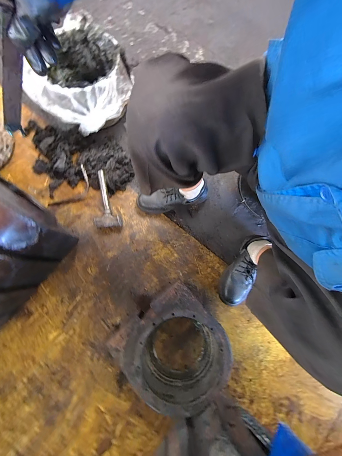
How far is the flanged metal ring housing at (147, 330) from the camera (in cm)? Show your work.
Edges: (130, 320), (207, 406)
Physical span ≈ 36.6 cm
Apparent span = √((207 − 130)² + (406 − 320)²) = 115 px
Focal length ≈ 190 px
Distance from the camera = focal length × physical span ÷ apparent span = 190 × 36.6 ÷ 115 = 60.5 cm
